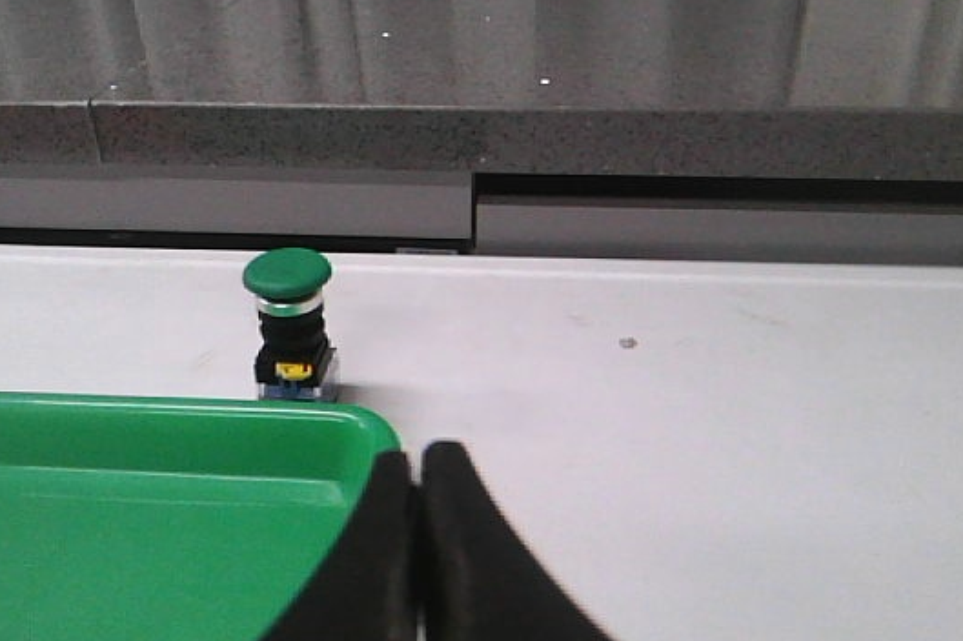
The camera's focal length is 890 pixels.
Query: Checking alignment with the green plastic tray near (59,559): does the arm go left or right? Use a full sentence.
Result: The green plastic tray near (59,559) is positioned to the gripper's left.
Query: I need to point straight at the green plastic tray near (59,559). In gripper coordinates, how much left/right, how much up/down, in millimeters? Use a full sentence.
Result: The sideways and vertical offset from the gripper's axis to the green plastic tray near (59,559) is 138 mm left and 152 mm down.
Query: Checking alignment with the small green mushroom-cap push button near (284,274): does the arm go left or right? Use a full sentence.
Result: The small green mushroom-cap push button near (284,274) is positioned to the gripper's left.
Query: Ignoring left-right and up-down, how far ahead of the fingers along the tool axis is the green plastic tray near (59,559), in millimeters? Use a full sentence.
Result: Moving straight along its axis, the tool tip reaches the level of the green plastic tray near (59,559) after 183 mm.
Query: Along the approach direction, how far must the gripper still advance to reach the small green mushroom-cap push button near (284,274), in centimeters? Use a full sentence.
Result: Along the tool axis, the small green mushroom-cap push button near (284,274) sits beyond the tool tip by 25.9 cm.
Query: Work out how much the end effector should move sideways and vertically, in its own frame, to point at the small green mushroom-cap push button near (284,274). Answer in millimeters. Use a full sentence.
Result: To line the gripper up with the small green mushroom-cap push button near (284,274) in its own frame, it should move 59 mm left and 65 mm down.
